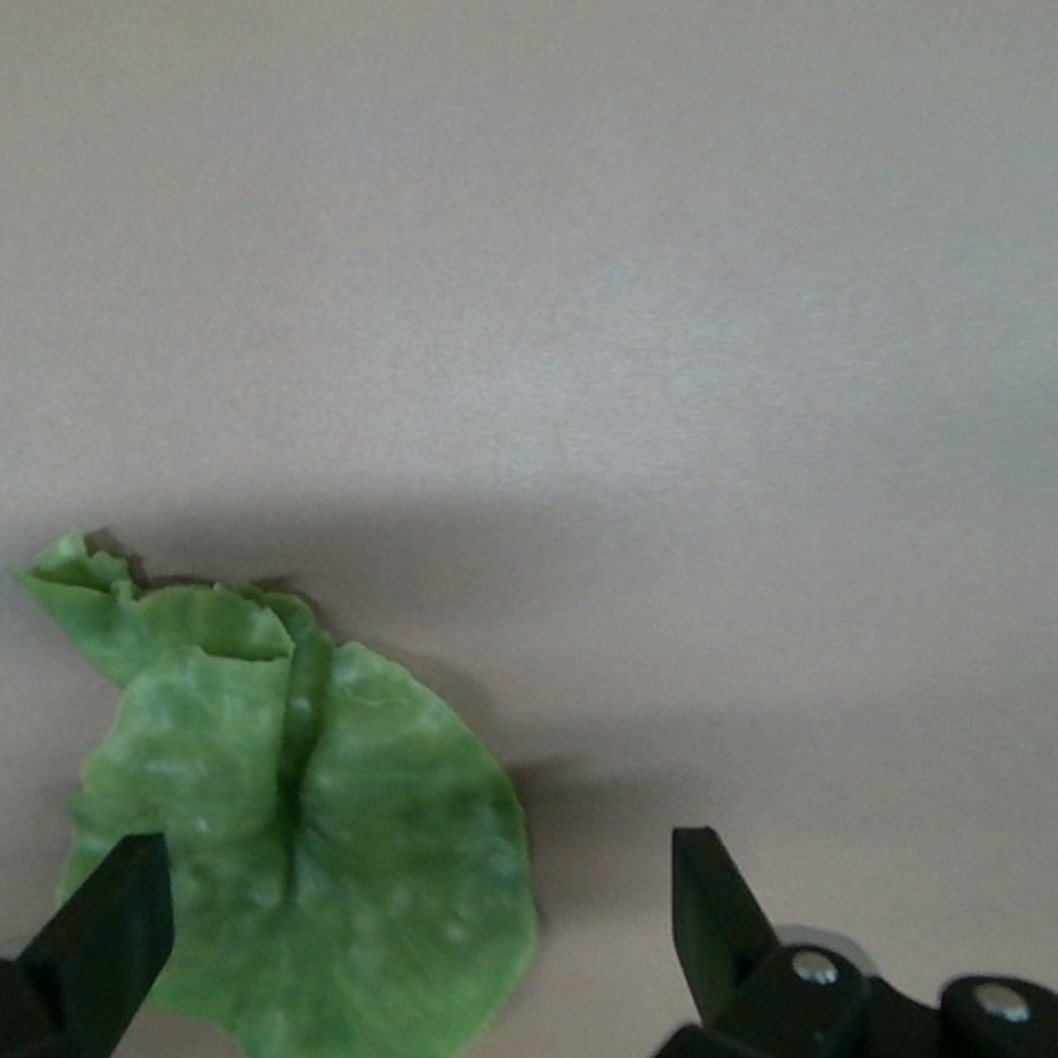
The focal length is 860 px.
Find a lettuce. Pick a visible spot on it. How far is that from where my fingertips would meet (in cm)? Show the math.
Where the fingertips would meet: at (423, 842), depth ≈ 16.4 cm
Lettuce: at (338, 821), depth ≈ 19.7 cm
Ahead = object depth - fingertip depth = 19.7 - 16.4 = 3.3 cm
Right of the fingertips ≈ -2.2 cm
Down from the fingertips ≈ 0.7 cm
Distance = sqrt(ahead^2 + right^2 + down^2) = sqrt(3.3^2 + (-2.2)^2 + 0.7^2) = 4.0 cm
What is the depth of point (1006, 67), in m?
0.21
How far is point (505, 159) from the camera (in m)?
0.21
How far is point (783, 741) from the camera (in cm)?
21.9
